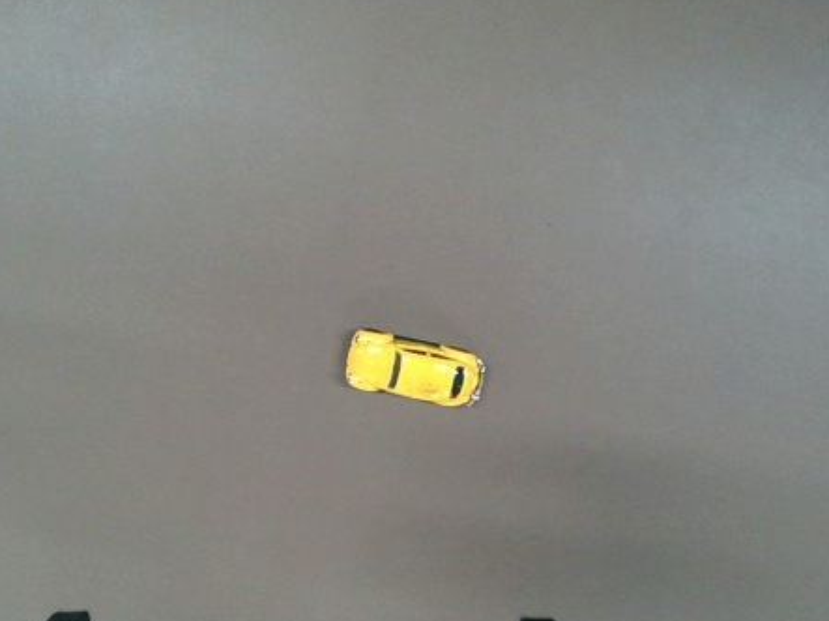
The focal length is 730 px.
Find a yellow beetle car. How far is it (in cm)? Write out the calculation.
Location: (386, 363)
Edges: (347, 355), (482, 385)
Apparent size = √((482 - 347)² + (385 - 355)²) = 138 px
Physical size ≈ 10.9 cm
Distance = focal length × physical size / apparent size = 730 × 10.9 / 138 = 57.7 cm
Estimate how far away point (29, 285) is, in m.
0.583
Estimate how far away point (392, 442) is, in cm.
60.8
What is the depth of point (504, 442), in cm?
60.7
